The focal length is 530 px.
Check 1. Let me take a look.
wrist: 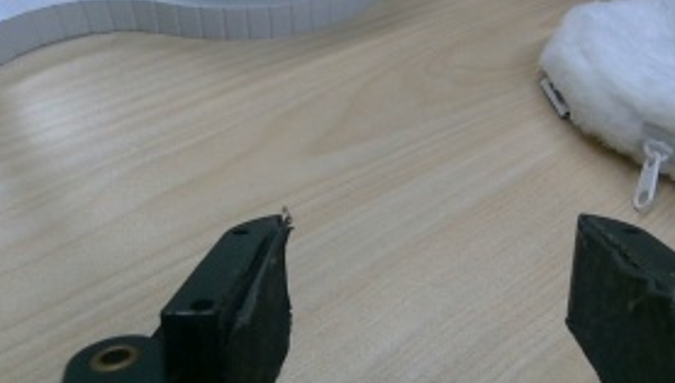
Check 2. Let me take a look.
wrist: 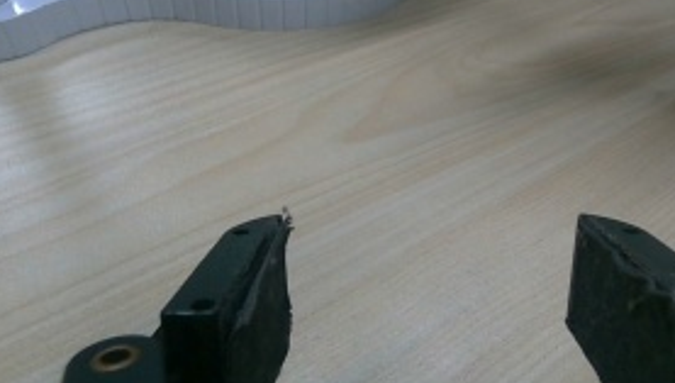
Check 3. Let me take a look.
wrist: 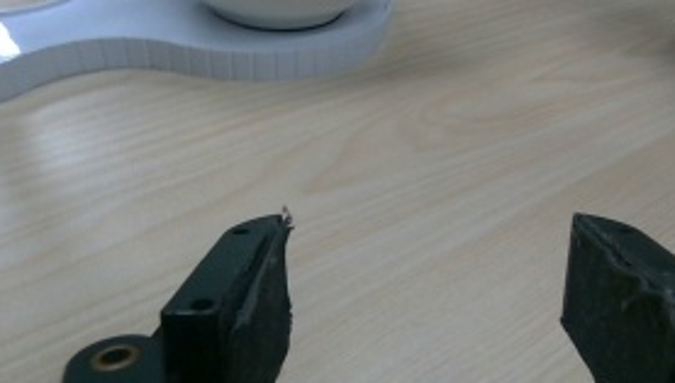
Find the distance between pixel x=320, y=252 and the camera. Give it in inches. Close to 7.1 in.
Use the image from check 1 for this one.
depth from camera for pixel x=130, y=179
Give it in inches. Maybe 7.2 in.
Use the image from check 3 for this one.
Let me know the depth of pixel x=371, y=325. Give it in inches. 6.3 in.
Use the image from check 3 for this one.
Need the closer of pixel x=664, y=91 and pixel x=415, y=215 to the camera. Looks like pixel x=415, y=215.
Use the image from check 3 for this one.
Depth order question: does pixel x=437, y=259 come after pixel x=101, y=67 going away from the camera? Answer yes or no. No
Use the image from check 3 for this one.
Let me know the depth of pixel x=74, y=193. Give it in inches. 7.7 in.
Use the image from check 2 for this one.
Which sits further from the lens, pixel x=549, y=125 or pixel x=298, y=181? That would be pixel x=549, y=125.
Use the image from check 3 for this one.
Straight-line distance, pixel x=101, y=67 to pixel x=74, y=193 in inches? roughly 3.5 in
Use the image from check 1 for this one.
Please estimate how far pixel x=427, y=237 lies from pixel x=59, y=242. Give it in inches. Around 4.3 in.
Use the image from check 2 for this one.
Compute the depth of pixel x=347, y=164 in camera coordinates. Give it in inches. Somewhere near 7.2 in.
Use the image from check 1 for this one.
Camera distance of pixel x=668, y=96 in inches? Approximately 7.2 in.
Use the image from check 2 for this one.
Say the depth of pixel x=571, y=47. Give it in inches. Somewhere near 9.9 in.
